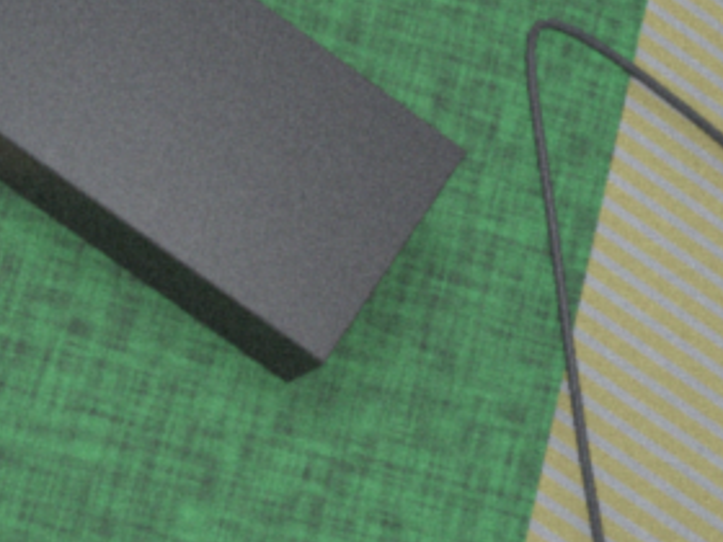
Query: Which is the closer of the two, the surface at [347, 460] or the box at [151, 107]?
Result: box at [151, 107]
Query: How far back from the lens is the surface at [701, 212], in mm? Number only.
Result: 472
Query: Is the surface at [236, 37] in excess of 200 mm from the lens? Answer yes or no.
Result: Yes.
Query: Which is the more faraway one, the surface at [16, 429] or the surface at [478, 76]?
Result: surface at [478, 76]
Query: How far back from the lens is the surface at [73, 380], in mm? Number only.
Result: 391
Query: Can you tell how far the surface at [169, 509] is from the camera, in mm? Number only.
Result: 390
